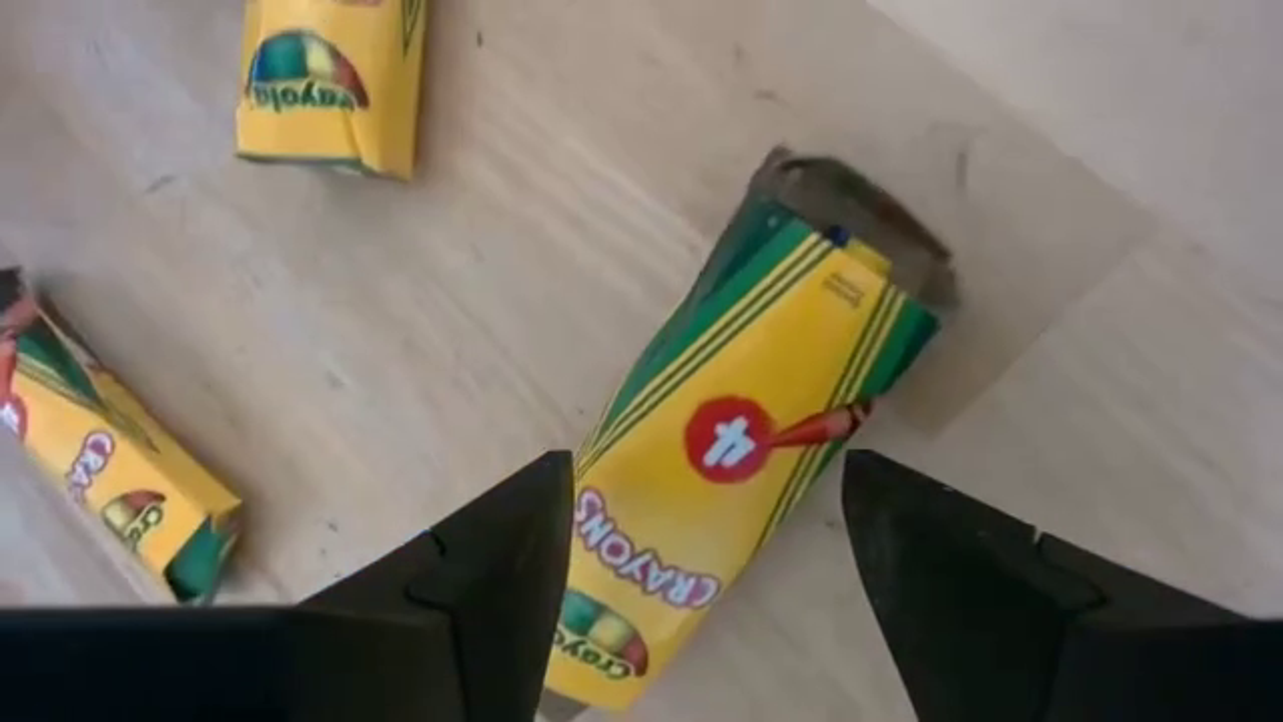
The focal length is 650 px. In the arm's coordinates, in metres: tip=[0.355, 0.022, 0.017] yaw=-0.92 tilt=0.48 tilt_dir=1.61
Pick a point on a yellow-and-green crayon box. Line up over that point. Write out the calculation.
Yellow-and-green crayon box: at (700, 462)
Spot straight below the gripper: (709, 476)
Error right in the image ≈ 0.000 m
Error up in the image ≈ 0.004 m
Image right, in the arm's axes = (cos(yaw), sin(yaw)) = (cos(-0.92), sin(-0.92)) = (0.606, -0.796)
Image up, in the arm's axes = (-sin(yaw), cos(yaw)) = (0.796, 0.606)
Move = error right × image right + error up × image up = 0.000 × (0.606, -0.796) + 0.004 × (0.796, 0.606) = (0.003, 0.002) m
New position = tip + move = (0.355, 0.022) + (0.003, 0.002) = (0.358, 0.024) m
Distance to move = √(0.003² + 0.002²) = 0.004 m
Lined up to begin with (within 0.02 m)? 0.004 < 0.02, so yes
